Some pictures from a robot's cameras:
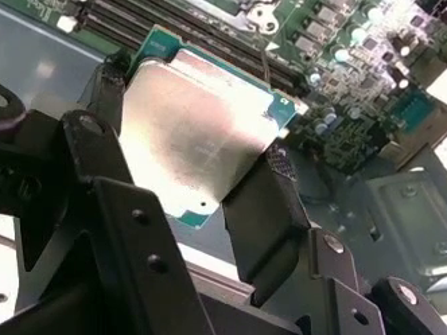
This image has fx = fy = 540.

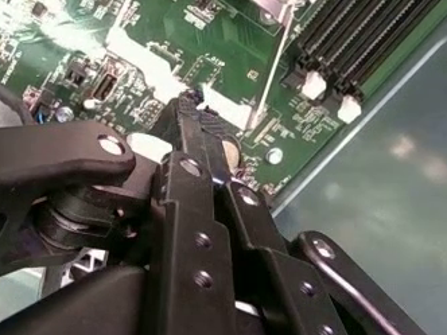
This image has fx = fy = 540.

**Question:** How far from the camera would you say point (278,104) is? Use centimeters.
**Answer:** 24.8

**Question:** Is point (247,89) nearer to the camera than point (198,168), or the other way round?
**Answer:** point (198,168)

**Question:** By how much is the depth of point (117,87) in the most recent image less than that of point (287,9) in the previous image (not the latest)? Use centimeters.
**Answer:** 8.1

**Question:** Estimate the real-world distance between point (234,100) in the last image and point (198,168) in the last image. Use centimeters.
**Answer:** 11.5

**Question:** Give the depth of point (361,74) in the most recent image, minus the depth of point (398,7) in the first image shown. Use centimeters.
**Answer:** -7.9

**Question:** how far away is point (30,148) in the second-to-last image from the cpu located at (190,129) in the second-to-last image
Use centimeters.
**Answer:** 5.6

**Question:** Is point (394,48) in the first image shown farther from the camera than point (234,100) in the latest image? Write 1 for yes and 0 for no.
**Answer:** 1

